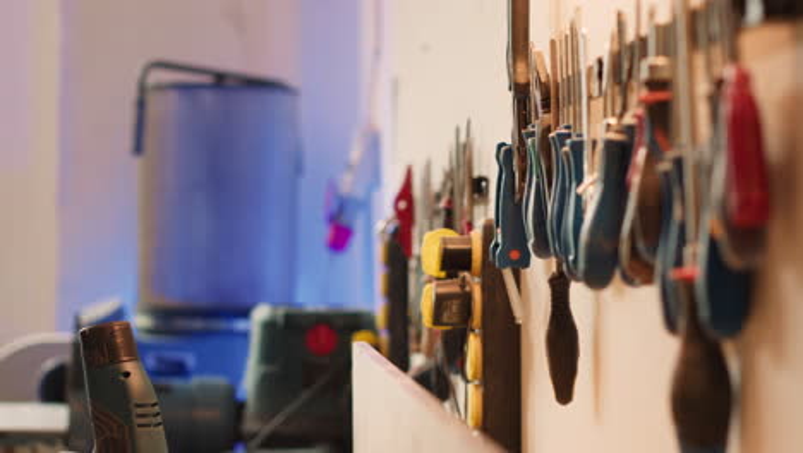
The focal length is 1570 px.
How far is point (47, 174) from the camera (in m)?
4.548
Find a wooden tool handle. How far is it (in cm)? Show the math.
Position in the image: (561, 340)
Edges: (558, 270), (565, 404)
Apparent span = √((565 − 558)² + (404 − 270)²) = 134 px
Real span ≈ 11.5 cm
Distance from the camera = focal length × real span ÷ apparent span = 1570 × 11.5 ÷ 134 = 134.7 cm
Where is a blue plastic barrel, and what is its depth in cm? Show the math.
Position in the image: (217, 194)
Edges: (211, 313), (223, 74)
Apparent span = √((223 − 211)² + (313 − 74)²) = 239 px
Real span ≈ 62.6 cm
Distance from the camera = focal length × real span ÷ apparent span = 1570 × 62.6 ÷ 239 = 411.2 cm
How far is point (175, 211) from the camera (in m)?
4.098
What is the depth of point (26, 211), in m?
4.539
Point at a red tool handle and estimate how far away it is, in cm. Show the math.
Position in the image: (743, 153)
Edges: (736, 66), (750, 227)
Apparent span = √((750 − 736)² + (227 − 66)²) = 162 px
Real span ≈ 9.8 cm
Distance from the camera = focal length × real span ÷ apparent span = 1570 × 9.8 ÷ 162 = 95.0 cm
